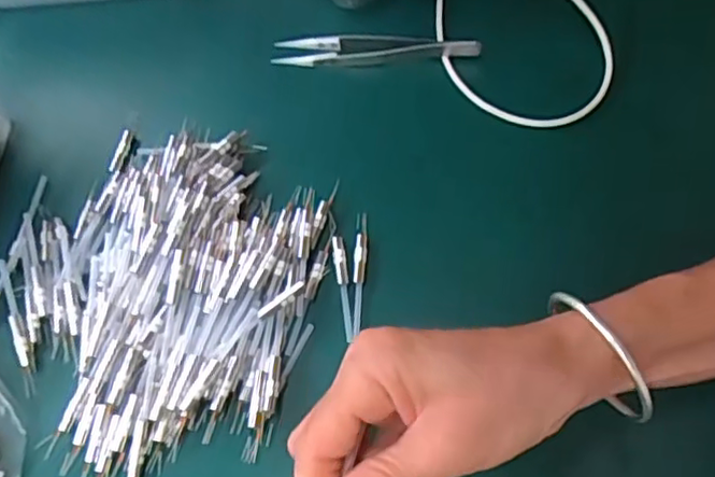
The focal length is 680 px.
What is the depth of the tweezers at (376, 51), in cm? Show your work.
Opposite edges: (277, 52), (481, 47)
Physical span across the line of sight ≈ 12.3 cm
Span in pixels = sqrt((481 - 277)^2 + (52 - 47)^2) = 204 px
Distance from the camera = focal length * physical span / span in pixels = 680 * 12.3 / 204 = 41.0 cm
